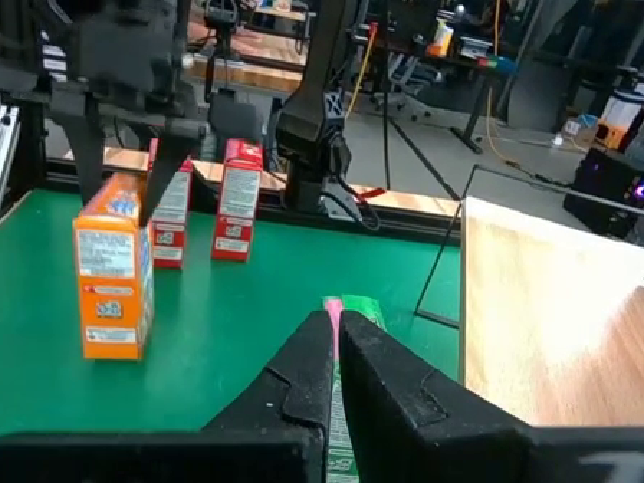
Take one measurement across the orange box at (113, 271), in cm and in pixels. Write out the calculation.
Physical size: about 14.3 cm
Edges: (110, 177), (117, 358)
Size in the image = sqrt((117 - 110)^2 + (358 - 177)^2) = 181 px
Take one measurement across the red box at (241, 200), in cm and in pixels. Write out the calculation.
Physical size: about 3.8 cm
Edges: (220, 198), (256, 203)
Size in the image = sqrt((256 - 220)^2 + (203 - 198)^2) = 36 px
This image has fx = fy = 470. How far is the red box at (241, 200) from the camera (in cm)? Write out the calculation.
Depth = focal length * physical size / size in the image = 470 * 3.8 / 36 = 49.6 cm
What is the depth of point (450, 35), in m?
3.95
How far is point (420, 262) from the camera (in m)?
0.64
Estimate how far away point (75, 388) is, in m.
0.35
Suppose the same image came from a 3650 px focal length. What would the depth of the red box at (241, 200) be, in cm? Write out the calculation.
Depth = focal length * physical size / size in the image = 3650 * 3.8 / 36 = 385.3 cm
